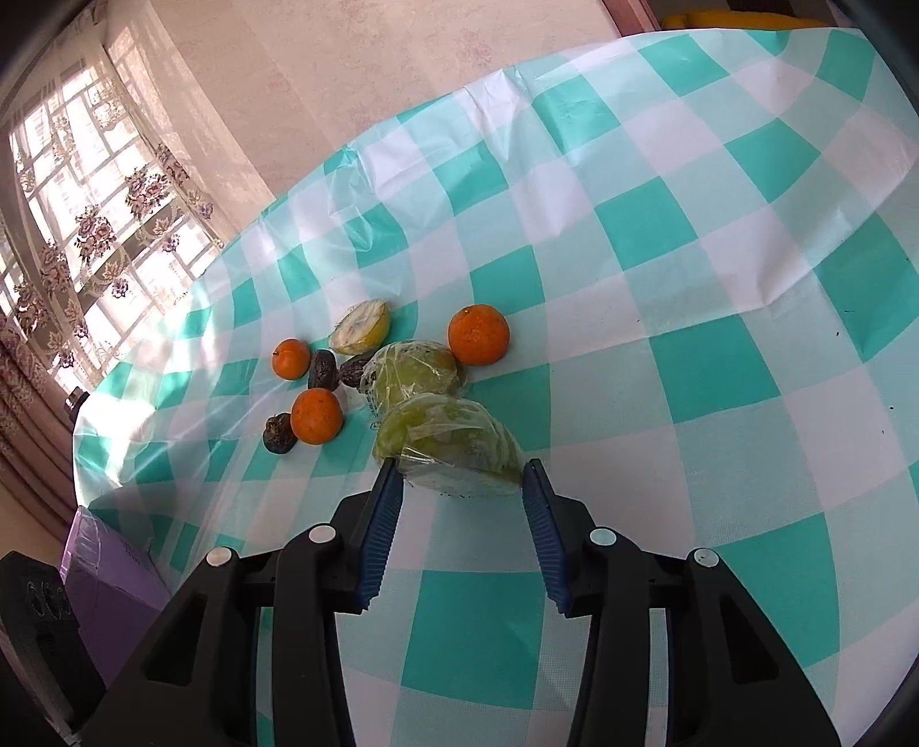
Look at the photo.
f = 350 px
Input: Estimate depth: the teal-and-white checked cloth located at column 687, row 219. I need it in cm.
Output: Roughly 17.2cm.
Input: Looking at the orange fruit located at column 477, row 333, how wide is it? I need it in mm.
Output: Roughly 37mm.
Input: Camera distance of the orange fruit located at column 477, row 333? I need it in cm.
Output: Roughly 20.3cm.
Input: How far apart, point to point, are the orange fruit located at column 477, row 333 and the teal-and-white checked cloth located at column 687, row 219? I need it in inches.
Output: Roughly 6.1in.
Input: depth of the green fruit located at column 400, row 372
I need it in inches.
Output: Roughly 7.9in.
